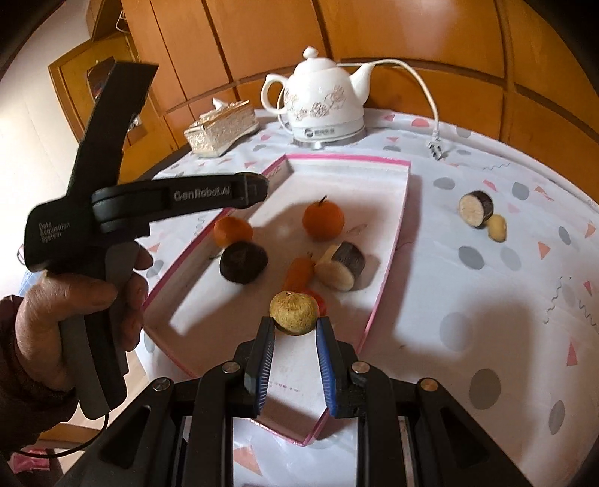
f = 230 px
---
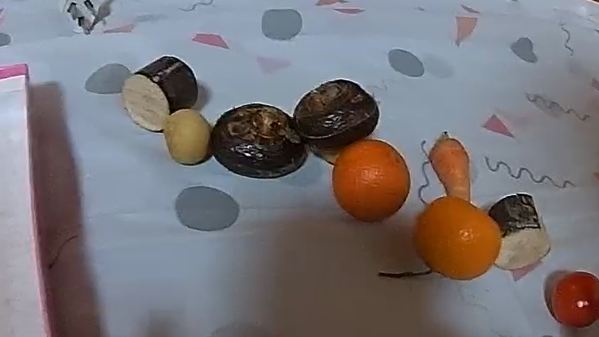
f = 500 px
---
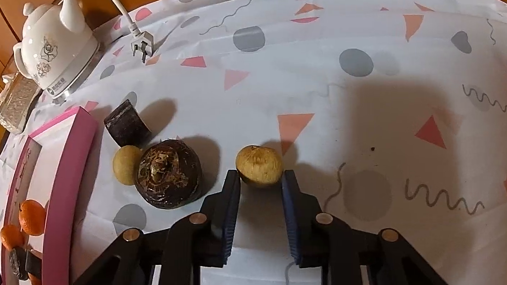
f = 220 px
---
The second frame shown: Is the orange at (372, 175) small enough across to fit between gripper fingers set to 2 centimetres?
No
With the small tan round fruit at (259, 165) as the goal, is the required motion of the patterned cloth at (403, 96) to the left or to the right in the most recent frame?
Left
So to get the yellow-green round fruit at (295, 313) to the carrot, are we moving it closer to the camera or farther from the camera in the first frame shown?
Farther
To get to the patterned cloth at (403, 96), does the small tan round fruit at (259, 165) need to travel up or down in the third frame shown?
Up
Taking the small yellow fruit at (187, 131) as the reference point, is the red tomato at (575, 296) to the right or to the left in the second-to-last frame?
Right
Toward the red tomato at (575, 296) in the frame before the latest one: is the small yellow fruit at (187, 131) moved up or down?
Down
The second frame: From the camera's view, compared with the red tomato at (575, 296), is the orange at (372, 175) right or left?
Left
